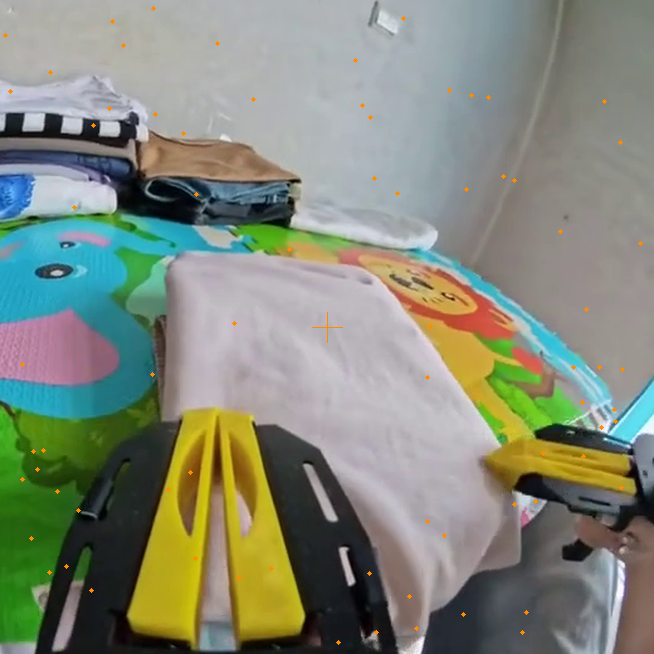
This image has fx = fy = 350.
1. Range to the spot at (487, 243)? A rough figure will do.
roughly 191 cm
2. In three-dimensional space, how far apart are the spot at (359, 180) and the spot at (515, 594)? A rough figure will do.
roughly 129 cm
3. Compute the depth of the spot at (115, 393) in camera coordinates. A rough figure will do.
roughly 23 cm
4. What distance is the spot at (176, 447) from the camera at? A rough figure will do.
roughly 9 cm
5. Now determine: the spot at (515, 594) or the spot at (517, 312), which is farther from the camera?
the spot at (517, 312)
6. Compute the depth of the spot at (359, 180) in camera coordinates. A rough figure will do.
roughly 131 cm
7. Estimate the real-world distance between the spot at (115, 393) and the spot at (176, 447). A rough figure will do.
roughly 18 cm
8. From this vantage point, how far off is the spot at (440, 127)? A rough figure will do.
roughly 137 cm
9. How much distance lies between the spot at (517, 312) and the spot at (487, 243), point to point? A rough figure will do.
roughly 118 cm
